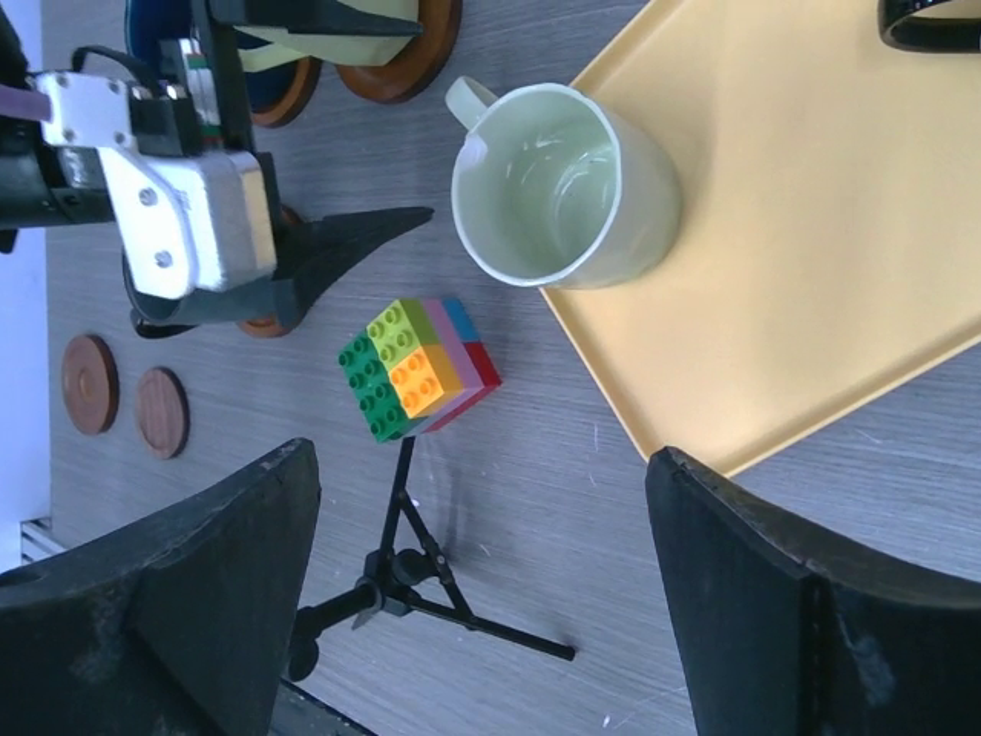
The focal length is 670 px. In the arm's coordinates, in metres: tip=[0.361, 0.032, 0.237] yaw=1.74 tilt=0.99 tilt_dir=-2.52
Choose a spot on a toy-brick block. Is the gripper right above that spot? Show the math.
Toy-brick block: pixel (400, 330)
Where the gripper would land: (730, 402)
Error right in the picture ≈ -0.173 m
Error up in the picture ≈ 0.038 m
Picture right, in the arm's axes = (cos(yaw), sin(yaw)) = (cos(1.74), sin(1.74)) = (-0.168, 0.986)
Picture up, in the arm's axes = (-sin(yaw), cos(yaw)) = (-0.986, -0.168)
Move = error right * picture right + error up * picture up = -0.173 * (-0.168, 0.986) + 0.038 * (-0.986, -0.168) = (-0.008, -0.177) m
Goal = tip + move = (0.361, 0.032) + (-0.008, -0.177) = (0.353, -0.145) m
Distance to move = sqrt((-0.008)^2 + (-0.177)^2) = 0.177 m
Lined up (within 0.02 m)? 0.177 >= 0.02, so no
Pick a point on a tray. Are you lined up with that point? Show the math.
Tray: pixel (911, 206)
Where the gripper would land: (730, 402)
Error right in the picture ≈ 0.078 m
Error up in the picture ≈ 0.088 m
Picture right, in the arm's axes = (cos(yaw), sin(yaw)) = (cos(1.74), sin(1.74)) = (-0.168, 0.986)
Picture up, in the arm's axes = (-sin(yaw), cos(yaw)) = (-0.986, -0.168)
Move = error right * picture right + error up * picture up = 0.078 * (-0.168, 0.986) + 0.088 * (-0.986, -0.168) = (-0.100, 0.062) m
Goal = tip + move = (0.361, 0.032) + (-0.100, 0.062) = (0.261, 0.094) m
Distance to move = sqrt((-0.100)^2 + 0.062^2) = 0.118 m
Lined up (within 0.02 m)? 0.118 >= 0.02, so no
